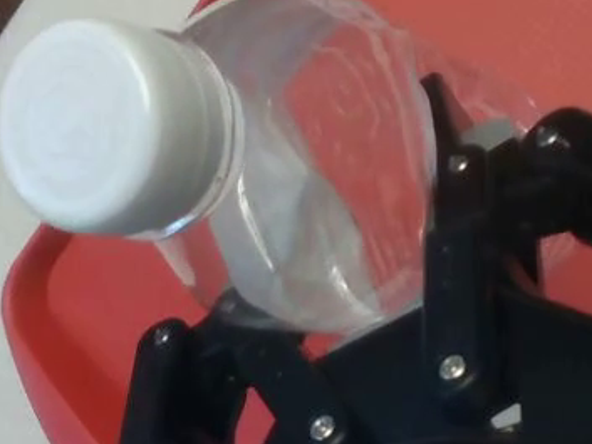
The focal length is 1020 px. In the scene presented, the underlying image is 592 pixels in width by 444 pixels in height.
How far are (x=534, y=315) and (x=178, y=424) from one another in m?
0.071

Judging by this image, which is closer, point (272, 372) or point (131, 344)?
point (272, 372)

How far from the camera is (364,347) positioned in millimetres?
168

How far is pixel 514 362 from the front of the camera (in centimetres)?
14.8

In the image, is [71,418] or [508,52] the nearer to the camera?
[508,52]

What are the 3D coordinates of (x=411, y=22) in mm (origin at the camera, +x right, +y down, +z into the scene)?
(46, -80, 422)

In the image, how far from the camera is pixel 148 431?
183mm

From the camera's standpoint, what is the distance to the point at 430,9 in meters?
0.419

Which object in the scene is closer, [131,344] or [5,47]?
[131,344]

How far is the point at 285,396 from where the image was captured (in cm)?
16.5

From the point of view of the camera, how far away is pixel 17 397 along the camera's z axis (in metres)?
0.478

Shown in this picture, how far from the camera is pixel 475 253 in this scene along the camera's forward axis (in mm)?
161

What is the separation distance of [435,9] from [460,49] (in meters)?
0.020

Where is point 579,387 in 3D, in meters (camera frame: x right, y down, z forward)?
(0.039, 0.023, 0.139)

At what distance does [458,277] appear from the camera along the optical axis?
0.518ft

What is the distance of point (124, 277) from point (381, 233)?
29.5cm

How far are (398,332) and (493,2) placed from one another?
271mm
